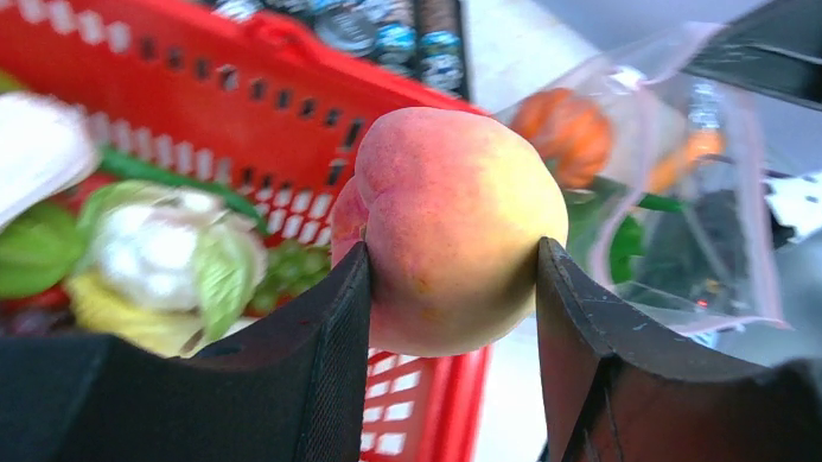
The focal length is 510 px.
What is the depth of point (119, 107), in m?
0.341
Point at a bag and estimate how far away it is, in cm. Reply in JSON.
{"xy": [644, 132], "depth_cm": 31.1}
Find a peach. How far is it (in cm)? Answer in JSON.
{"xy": [448, 202], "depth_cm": 13.2}
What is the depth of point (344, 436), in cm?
9.4
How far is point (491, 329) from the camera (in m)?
0.141
